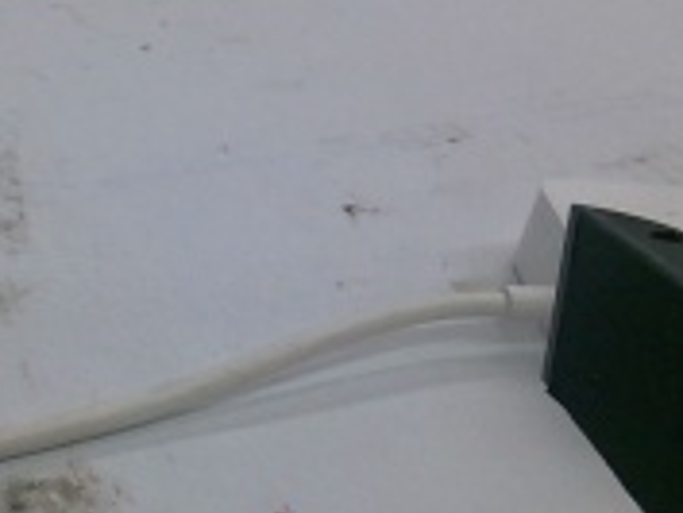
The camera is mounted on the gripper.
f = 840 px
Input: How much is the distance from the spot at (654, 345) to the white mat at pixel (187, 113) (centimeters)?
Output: Straight line: 27.2 cm.
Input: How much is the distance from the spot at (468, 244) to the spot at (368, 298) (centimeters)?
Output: Straight line: 5.1 cm.
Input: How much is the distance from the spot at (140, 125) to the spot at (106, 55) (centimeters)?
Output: Straight line: 7.1 cm.
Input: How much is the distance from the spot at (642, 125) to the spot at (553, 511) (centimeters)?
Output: Straight line: 23.4 cm.
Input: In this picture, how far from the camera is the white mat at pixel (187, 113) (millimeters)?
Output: Its depth is about 340 mm.
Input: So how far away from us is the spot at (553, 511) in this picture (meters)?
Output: The camera is 0.205 m from the spot at (553, 511).
